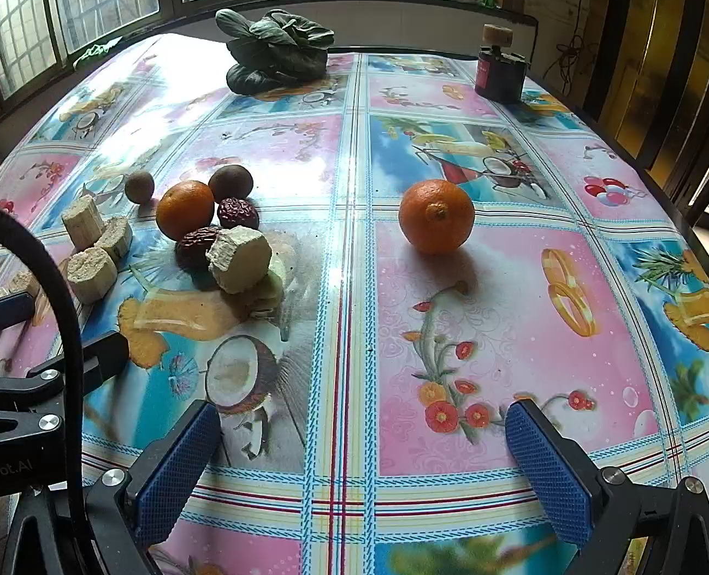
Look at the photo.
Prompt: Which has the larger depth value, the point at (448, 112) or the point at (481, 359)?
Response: point at (448, 112)

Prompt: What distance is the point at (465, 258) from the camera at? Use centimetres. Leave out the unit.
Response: 15.7

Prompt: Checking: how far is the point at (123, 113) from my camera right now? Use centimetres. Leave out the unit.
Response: 30.6

